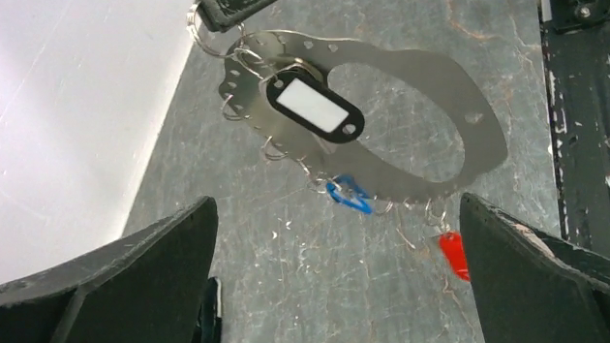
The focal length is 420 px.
Project the fingertip-to-red key near (451, 253) vector onto the approach axis: how long is it? (Unit: centimetres) A rough figure will do.
=> Close to 12 centimetres.
Left or right of the claw is the red key near (451, 253)?
=> Pretty sure it's right.
